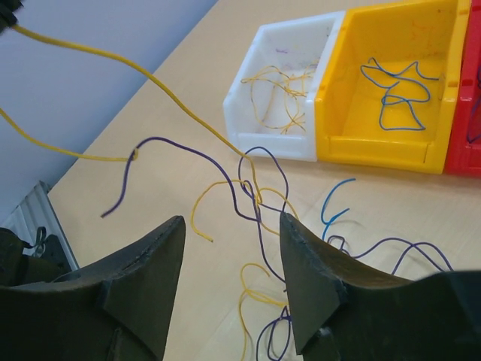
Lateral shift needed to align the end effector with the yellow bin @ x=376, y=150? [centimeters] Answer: Right: 13.7 centimeters.
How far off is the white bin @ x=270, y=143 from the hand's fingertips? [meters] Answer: 0.221 meters.
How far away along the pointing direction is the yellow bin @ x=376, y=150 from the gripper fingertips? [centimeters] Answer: 12.8 centimeters.
